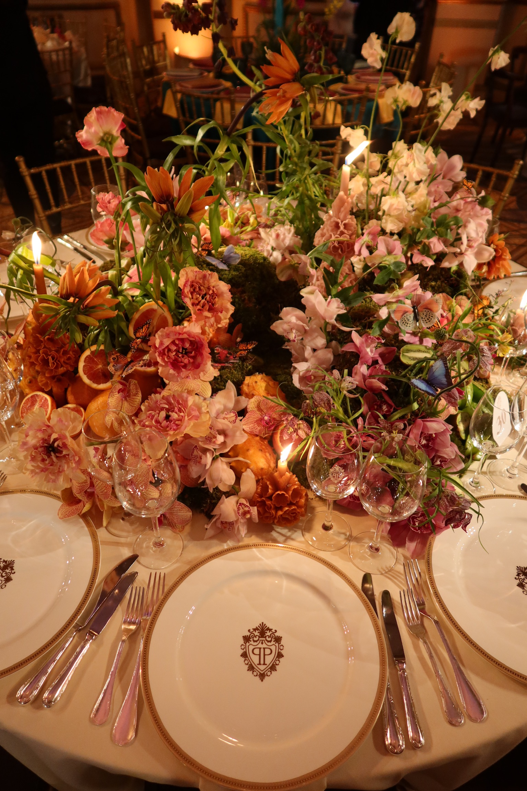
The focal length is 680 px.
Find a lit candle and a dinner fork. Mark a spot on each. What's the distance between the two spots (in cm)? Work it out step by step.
Lit candle: pixel (38, 265), depth: about 92.4 cm
Dinner fork: pixel (130, 700), depth: about 72.0 cm
Difference in the image plane: about 52.9 cm
Depth difference = 92.4 - 72.0 = 20.4 cm
Total distance = sqrt(difference in the image plane^2 + depth difference^2) = sqrt(52.9^2 + 20.4^2) = 56.7 cm
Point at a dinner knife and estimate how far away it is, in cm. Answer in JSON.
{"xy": [387, 705], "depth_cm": 72.1}
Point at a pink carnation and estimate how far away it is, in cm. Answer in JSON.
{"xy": [181, 354], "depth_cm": 84.6}
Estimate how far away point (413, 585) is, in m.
0.839
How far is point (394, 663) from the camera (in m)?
0.762
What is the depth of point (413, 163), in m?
0.962
